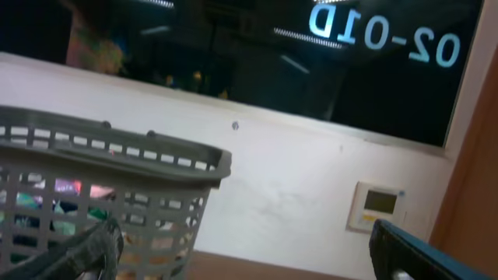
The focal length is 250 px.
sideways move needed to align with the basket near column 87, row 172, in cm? left 16.0 cm
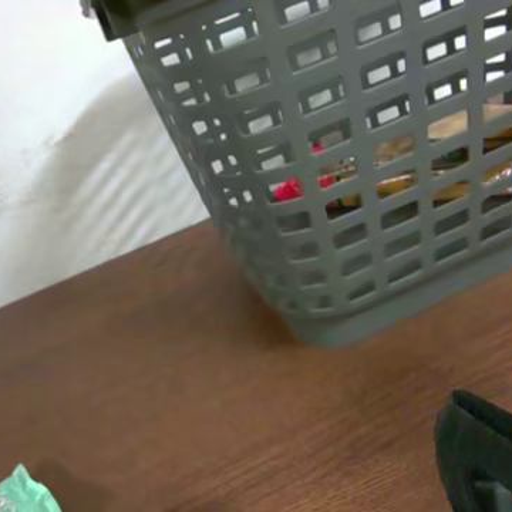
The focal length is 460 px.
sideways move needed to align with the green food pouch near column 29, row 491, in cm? left 12.5 cm
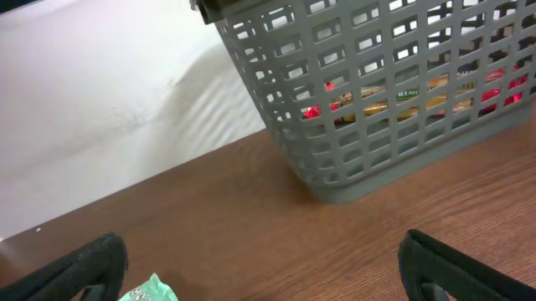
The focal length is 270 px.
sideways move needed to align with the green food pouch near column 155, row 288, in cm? left 13.1 cm
